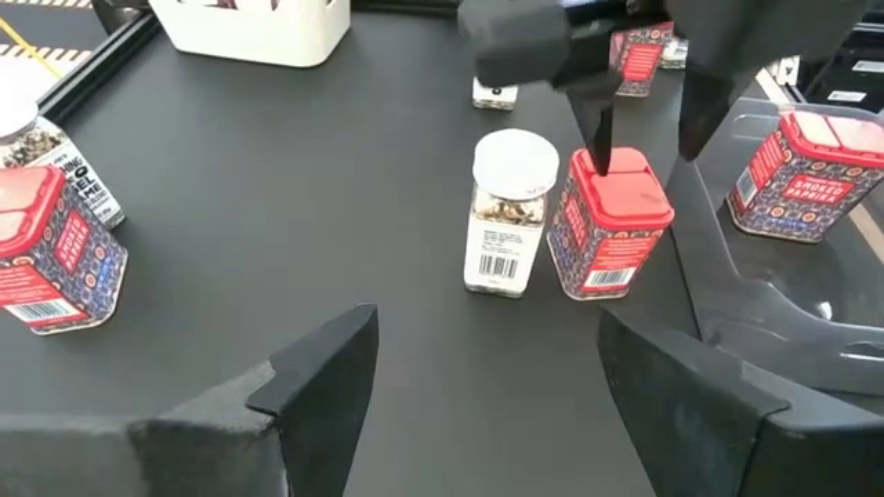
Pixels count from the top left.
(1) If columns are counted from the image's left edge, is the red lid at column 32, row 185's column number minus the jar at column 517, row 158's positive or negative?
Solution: Negative.
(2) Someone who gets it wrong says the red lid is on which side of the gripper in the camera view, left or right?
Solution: Right.
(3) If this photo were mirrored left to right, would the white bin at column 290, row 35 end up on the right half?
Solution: Yes.
